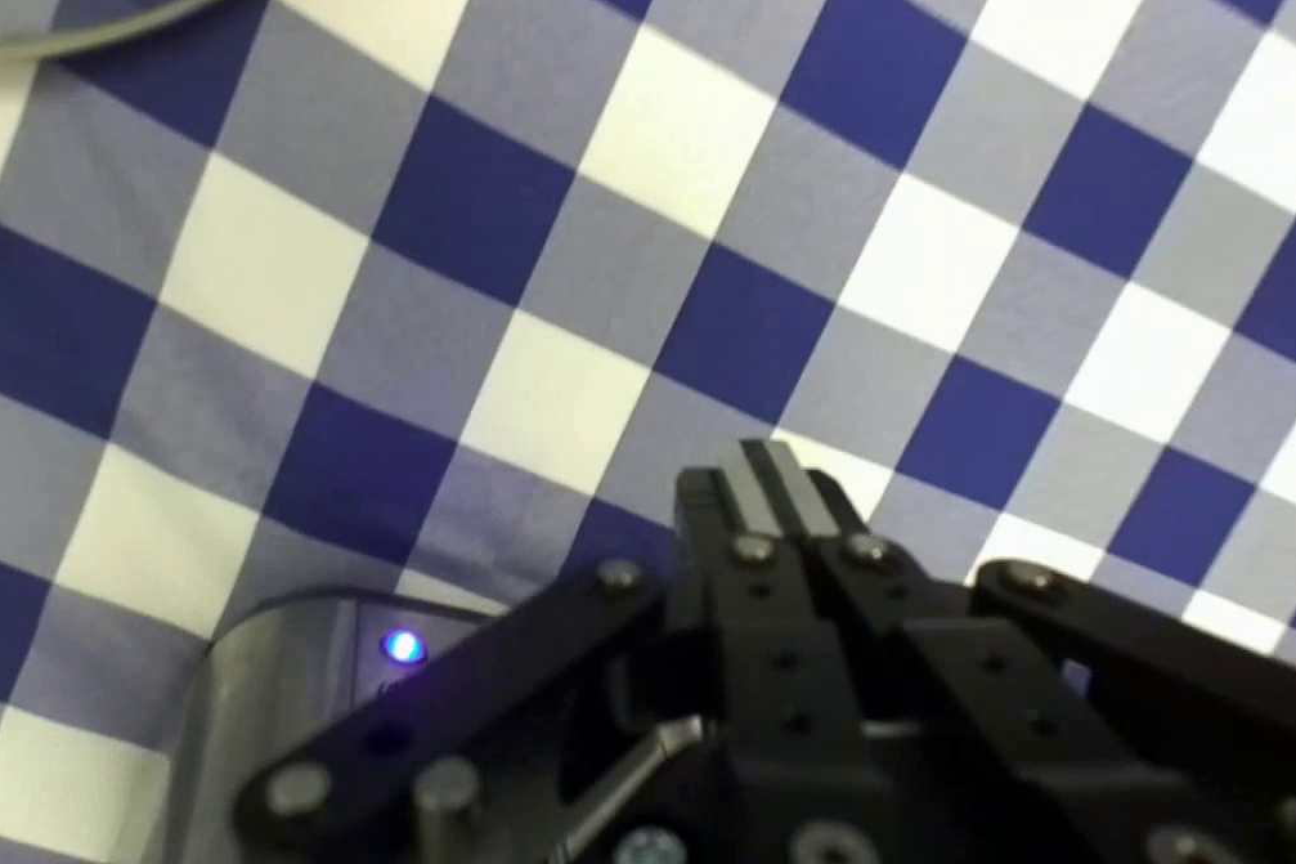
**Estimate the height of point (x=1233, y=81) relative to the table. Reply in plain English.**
It's 0.0 centimeters up.

